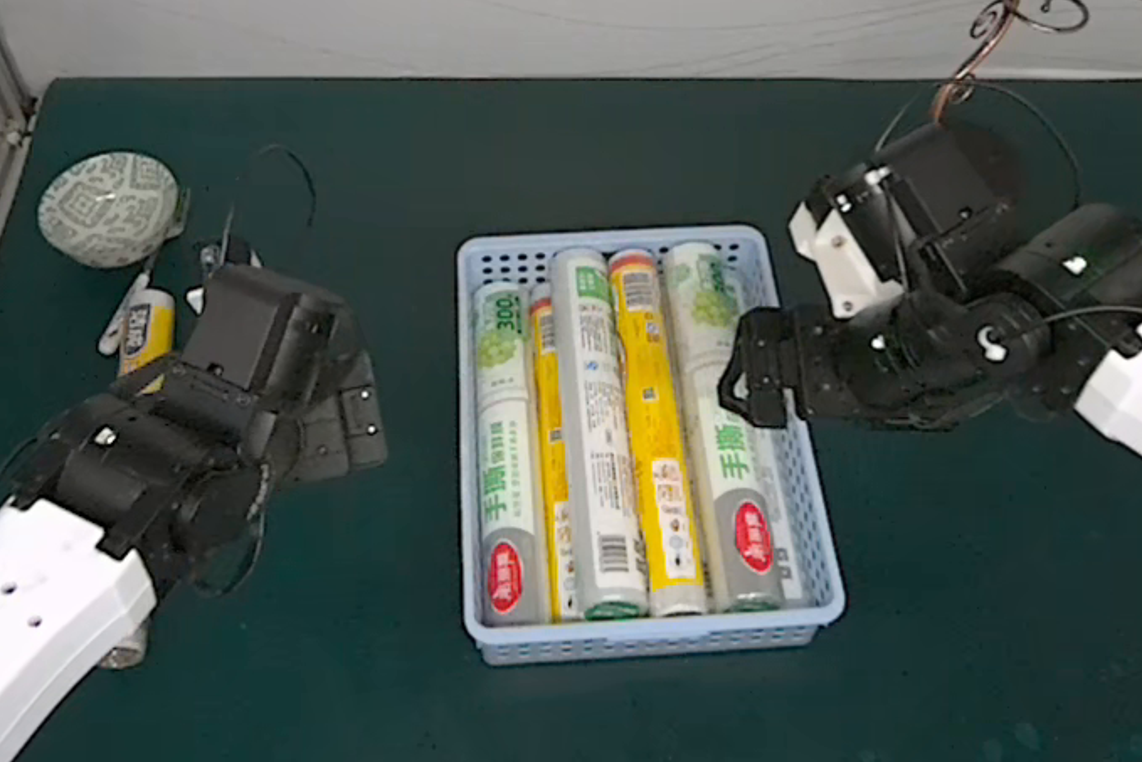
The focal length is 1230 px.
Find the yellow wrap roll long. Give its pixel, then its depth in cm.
(555, 498), 90.7 cm
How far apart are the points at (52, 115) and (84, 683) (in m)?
0.851
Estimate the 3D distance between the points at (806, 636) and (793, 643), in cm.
1.2
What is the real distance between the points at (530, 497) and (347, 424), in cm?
23.5
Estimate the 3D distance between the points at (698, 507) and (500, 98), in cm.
52.1
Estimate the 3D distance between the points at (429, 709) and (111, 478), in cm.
42.5
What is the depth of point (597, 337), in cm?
95.8
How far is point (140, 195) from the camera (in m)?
1.117
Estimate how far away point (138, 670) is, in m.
0.865
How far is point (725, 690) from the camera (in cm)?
86.2
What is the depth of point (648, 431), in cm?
90.1
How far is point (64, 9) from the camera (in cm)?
117.0
